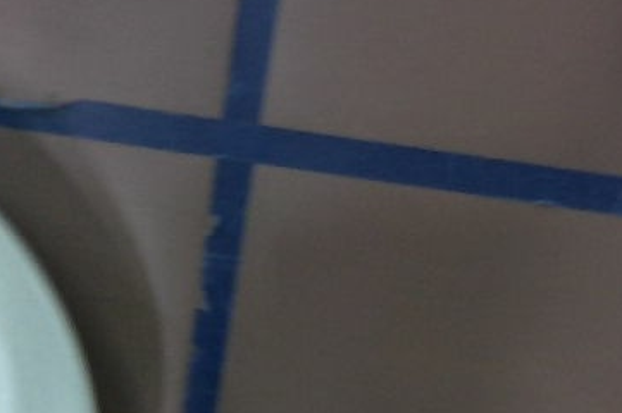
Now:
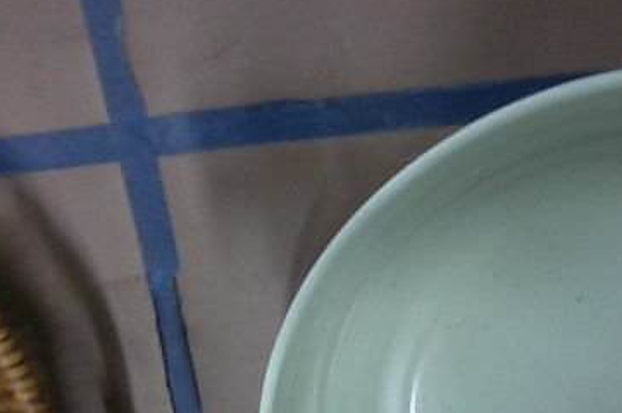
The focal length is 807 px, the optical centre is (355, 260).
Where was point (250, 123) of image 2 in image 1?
out of view
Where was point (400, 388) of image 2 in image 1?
out of view
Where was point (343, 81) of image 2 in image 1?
out of view
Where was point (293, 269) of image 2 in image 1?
out of view
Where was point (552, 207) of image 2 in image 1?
out of view
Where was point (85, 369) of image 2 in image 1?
out of view
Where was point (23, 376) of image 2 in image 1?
out of view
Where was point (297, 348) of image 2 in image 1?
out of view
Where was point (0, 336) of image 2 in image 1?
out of view
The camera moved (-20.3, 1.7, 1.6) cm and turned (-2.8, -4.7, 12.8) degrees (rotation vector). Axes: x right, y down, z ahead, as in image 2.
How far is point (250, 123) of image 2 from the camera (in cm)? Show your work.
Match in image 1: out of view, so can't triangulate
Depth: about 19.8 cm
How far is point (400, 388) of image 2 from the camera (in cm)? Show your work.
Match in image 1: out of view, so can't triangulate
Depth: about 21.4 cm
